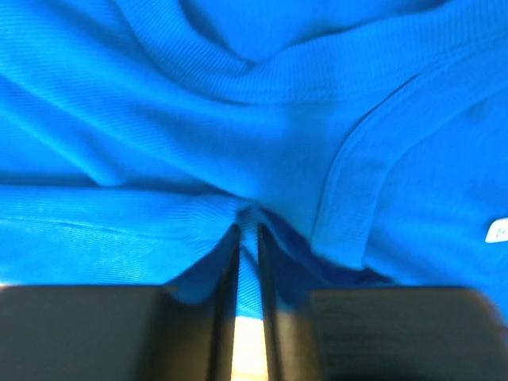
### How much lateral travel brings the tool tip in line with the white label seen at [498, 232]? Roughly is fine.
0.11 m right

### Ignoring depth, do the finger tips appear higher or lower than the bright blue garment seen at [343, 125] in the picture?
Lower

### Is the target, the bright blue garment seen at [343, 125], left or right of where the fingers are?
Right

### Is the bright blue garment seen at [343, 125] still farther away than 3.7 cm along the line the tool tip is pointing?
No

